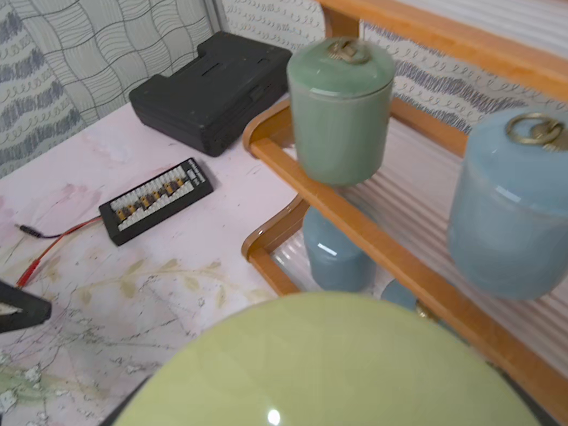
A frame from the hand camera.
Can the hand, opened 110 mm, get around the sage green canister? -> Yes
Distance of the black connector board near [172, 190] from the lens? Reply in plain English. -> 512 mm or so.
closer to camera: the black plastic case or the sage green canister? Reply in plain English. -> The closer one is the sage green canister.
